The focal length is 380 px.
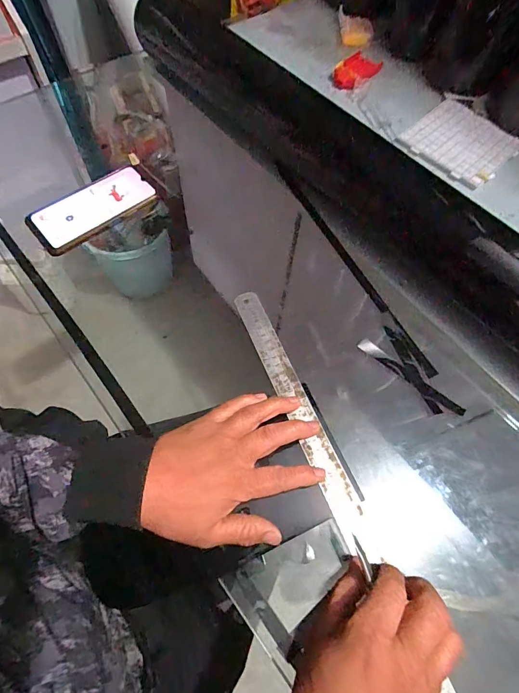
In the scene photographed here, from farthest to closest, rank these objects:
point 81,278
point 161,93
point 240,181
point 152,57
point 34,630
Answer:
point 81,278 → point 240,181 → point 161,93 → point 152,57 → point 34,630

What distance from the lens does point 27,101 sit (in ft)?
3.185

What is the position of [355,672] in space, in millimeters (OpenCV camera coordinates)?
(65, 222, 259)

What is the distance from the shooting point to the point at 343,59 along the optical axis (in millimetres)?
647

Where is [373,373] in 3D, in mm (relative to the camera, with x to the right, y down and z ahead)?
(126, 30, 421)

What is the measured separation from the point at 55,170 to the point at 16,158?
4.52 inches

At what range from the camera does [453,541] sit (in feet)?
1.175

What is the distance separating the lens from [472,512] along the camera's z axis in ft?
1.209

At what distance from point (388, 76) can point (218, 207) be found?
54.9 centimetres

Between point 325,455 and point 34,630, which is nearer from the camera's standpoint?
point 34,630

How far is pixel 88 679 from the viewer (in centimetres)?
26.3

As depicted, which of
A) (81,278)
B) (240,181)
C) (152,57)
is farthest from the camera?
(81,278)

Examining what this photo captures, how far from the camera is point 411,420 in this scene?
406 mm

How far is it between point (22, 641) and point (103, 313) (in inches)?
47.57

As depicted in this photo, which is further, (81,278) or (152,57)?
(81,278)

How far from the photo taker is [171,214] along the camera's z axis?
1.087 meters

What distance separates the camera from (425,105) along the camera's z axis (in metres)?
0.615

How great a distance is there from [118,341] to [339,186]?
107.9 cm

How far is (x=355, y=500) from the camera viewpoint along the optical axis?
36.6cm

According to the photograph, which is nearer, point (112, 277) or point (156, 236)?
point (156, 236)

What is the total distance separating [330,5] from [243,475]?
0.878 metres

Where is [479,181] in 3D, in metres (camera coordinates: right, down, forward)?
(0.317, -0.238, 0.549)

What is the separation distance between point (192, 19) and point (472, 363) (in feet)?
3.393
